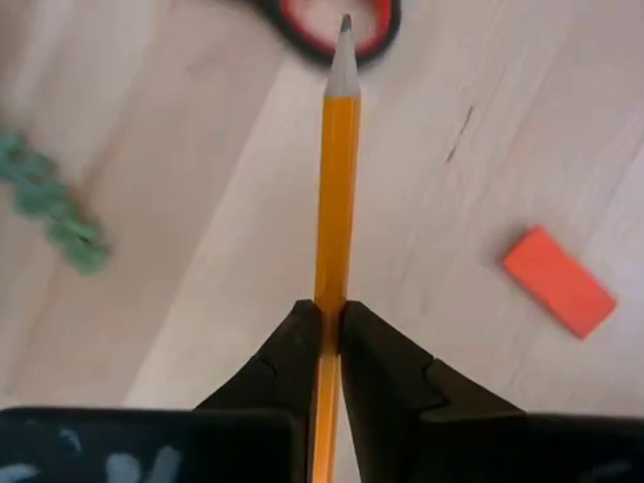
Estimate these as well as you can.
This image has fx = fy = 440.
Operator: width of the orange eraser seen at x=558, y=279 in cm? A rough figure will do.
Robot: around 2 cm
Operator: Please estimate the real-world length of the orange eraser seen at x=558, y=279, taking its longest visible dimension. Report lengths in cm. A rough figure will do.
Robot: around 5 cm
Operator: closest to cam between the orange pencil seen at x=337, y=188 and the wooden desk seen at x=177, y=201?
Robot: the orange pencil
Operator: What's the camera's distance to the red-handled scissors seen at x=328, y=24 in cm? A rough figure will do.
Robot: around 16 cm
